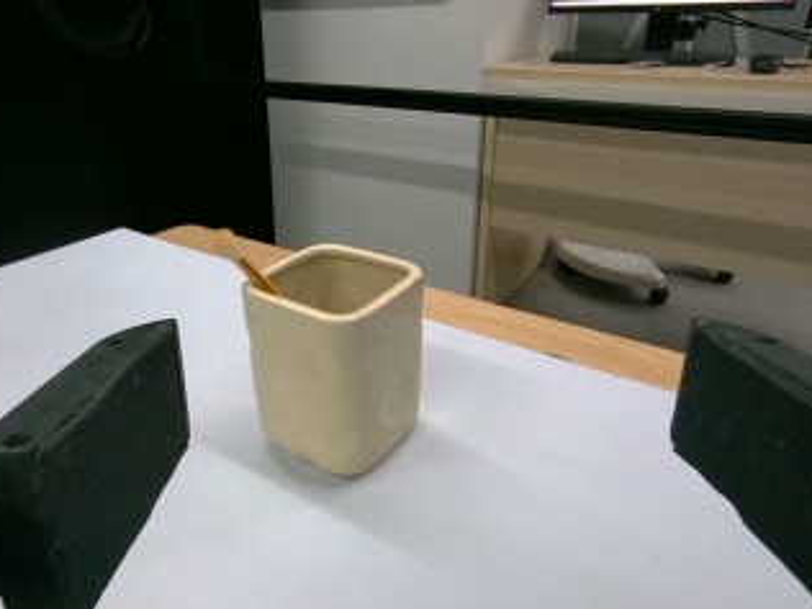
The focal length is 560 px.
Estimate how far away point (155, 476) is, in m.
0.082
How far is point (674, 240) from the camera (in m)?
1.334
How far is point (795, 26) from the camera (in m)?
1.506
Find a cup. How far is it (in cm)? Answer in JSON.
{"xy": [335, 330], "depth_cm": 26.5}
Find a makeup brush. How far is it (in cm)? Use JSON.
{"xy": [260, 278], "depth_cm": 30.1}
